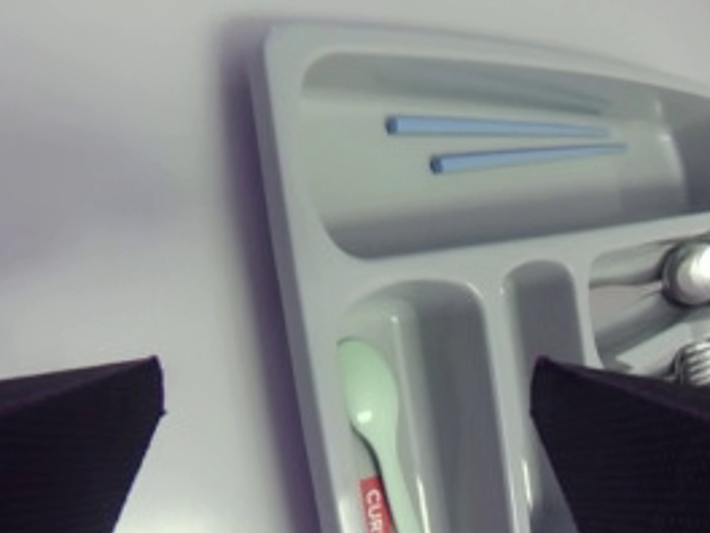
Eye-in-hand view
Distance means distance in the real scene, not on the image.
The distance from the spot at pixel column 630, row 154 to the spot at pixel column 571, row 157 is 7.2 cm.
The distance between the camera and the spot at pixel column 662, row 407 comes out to 6.5 cm.
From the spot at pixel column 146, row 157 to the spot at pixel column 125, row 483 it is 12.9 cm.
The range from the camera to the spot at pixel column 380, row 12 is 26.1 cm.
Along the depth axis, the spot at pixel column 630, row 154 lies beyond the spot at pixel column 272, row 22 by 14.2 cm.
